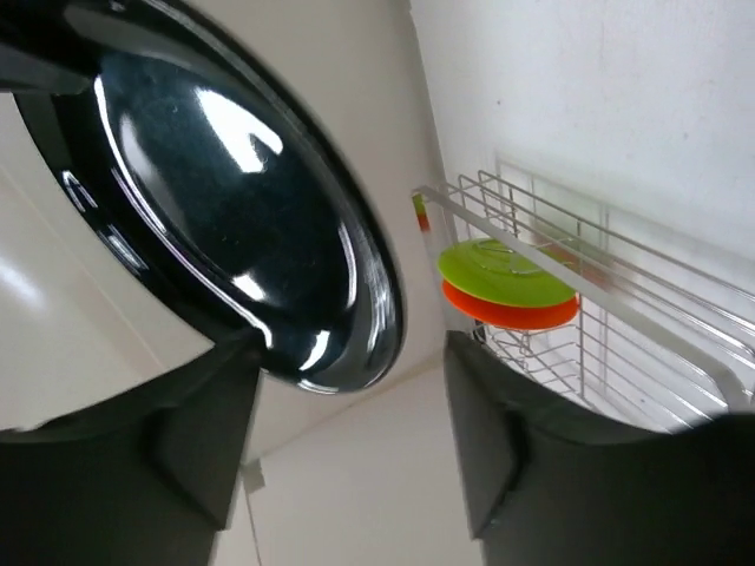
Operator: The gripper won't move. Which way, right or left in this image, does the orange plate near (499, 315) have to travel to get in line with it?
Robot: left
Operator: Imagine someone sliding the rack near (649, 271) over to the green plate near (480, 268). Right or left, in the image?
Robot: left
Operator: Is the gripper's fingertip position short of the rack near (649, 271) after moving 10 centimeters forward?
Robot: yes
